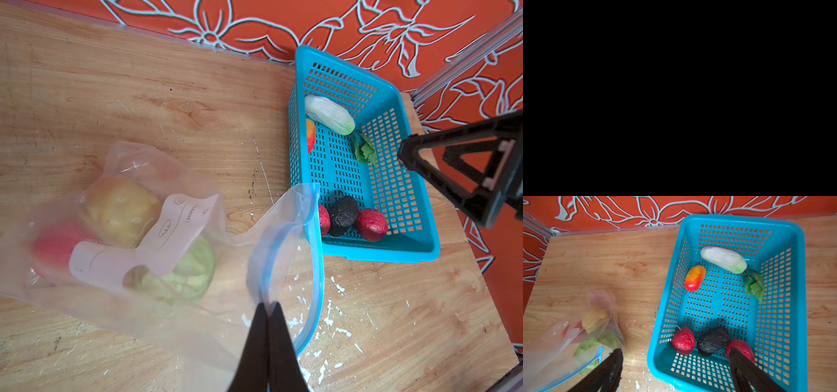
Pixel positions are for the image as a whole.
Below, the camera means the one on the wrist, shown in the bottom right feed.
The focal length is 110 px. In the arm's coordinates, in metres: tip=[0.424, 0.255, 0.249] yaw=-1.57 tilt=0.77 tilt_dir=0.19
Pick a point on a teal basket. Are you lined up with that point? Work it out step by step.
Teal basket: at (794, 297)
Going straight down, the gripper lands at: (689, 335)
Error right in the image: about 0.205 m
Error up in the image: about 0.067 m
Image right, in the arm's axes = (cos(yaw), sin(yaw)) = (cos(-1.57), sin(-1.57)) = (0.001, -1.000)
Image up, in the arm's axes = (-sin(yaw), cos(yaw)) = (1.000, 0.001)
Move = error right * image right + error up * image up = 0.205 * (0.001, -1.000) + 0.067 * (1.000, 0.001) = (0.067, -0.205) m
New position = tip + move = (0.424, 0.255) + (0.067, -0.205) = (0.491, 0.050) m
Length of the move = sqrt(0.067^2 + (-0.205)^2) = 0.216 m
Lined up (within 0.02 m)? 0.216 >= 0.02, so no
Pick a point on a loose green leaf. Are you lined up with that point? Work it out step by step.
Loose green leaf: at (754, 284)
Going straight down, the gripper lands at: (689, 335)
Error right in the image: about 0.175 m
Error up in the image: about 0.118 m
Image right, in the arm's axes = (cos(yaw), sin(yaw)) = (cos(-1.57), sin(-1.57)) = (0.001, -1.000)
Image up, in the arm's axes = (-sin(yaw), cos(yaw)) = (1.000, 0.001)
Move = error right * image right + error up * image up = 0.175 * (0.001, -1.000) + 0.118 * (1.000, 0.001) = (0.118, -0.175) m
New position = tip + move = (0.424, 0.255) + (0.118, -0.175) = (0.542, 0.080) m
Length of the move = sqrt(0.118^2 + (-0.175)^2) = 0.211 m
Lined up (within 0.02 m)? 0.211 >= 0.02, so no
